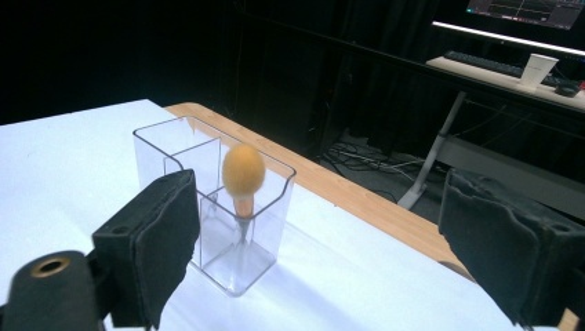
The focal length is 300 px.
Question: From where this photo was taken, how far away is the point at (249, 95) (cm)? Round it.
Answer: Its depth is about 172 cm.

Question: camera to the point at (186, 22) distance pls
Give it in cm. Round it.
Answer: The point at (186, 22) sits about 127 cm away.

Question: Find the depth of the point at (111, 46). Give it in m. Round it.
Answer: It's about 1.05 m away.

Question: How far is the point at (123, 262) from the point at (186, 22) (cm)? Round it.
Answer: Roughly 142 cm.

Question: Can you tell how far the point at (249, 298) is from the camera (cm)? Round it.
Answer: The depth is 25 cm.

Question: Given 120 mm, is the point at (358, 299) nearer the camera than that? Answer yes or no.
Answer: No.

